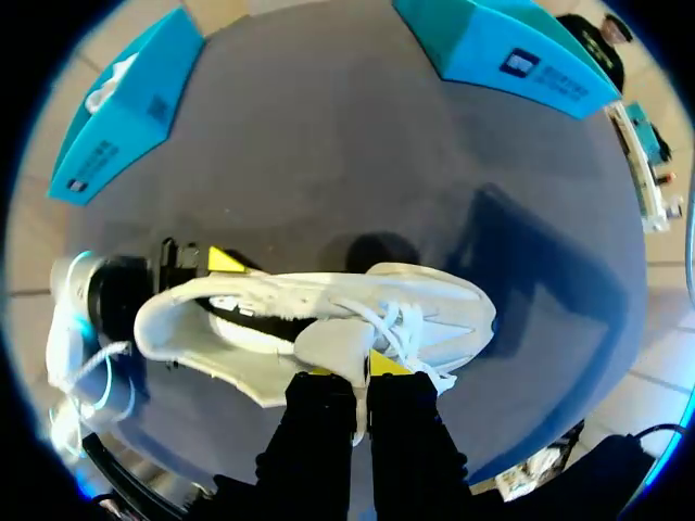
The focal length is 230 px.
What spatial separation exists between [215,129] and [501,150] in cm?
36.8

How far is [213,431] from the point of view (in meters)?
0.21

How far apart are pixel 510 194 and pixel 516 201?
0.035 feet

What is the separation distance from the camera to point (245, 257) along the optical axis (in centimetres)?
21.3

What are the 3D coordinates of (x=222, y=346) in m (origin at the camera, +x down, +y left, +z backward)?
(0.072, 0.127, -0.169)

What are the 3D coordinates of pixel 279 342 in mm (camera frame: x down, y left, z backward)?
(66, 73, -183)

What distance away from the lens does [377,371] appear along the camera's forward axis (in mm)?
97

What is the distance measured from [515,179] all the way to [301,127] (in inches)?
10.38

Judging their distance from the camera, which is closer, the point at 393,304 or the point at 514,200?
the point at 393,304

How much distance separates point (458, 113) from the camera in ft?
0.73

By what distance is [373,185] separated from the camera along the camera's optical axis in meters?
0.22

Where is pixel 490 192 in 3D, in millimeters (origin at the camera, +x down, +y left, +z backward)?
(-85, -146, -223)

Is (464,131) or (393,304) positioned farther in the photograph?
(464,131)

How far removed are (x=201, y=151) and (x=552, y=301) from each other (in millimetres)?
499

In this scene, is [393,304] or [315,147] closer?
[393,304]

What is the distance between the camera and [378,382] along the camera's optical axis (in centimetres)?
8.6

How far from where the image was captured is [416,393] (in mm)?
78

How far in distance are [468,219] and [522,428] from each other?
0.34 meters

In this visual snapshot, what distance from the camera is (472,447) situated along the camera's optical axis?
0.22 meters

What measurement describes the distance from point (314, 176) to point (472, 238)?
0.581 ft

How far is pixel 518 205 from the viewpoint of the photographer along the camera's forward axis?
22.4 centimetres
